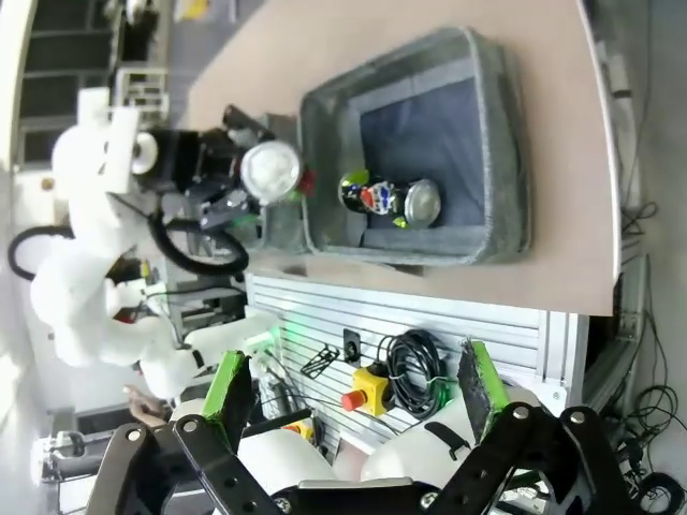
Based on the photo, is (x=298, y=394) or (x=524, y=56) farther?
(x=298, y=394)

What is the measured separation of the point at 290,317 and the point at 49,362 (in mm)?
5353

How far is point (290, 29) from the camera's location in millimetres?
649

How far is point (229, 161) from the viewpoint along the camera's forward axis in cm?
37.9

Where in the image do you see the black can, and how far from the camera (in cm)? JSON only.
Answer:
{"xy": [382, 200], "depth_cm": 45.0}

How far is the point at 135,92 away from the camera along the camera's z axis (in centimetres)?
476.2

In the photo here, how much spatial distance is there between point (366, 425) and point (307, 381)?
24.7 centimetres

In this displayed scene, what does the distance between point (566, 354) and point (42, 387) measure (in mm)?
6279

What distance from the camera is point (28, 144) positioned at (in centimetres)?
394.5

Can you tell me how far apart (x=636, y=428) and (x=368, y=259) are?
4.196ft

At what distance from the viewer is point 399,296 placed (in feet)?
2.350

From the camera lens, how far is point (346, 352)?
85.6cm

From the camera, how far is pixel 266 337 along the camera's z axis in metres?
1.128

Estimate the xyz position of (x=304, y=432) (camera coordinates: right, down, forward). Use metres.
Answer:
(-0.109, 0.455, 0.991)

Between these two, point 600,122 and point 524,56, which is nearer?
point 600,122

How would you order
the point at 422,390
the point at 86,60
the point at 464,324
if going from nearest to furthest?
the point at 464,324
the point at 422,390
the point at 86,60

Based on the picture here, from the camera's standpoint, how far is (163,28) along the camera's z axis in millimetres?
4675

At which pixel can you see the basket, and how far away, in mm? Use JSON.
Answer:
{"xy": [507, 140], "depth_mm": 325}

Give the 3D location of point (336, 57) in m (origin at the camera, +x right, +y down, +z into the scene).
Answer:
(-0.012, -0.329, 0.557)
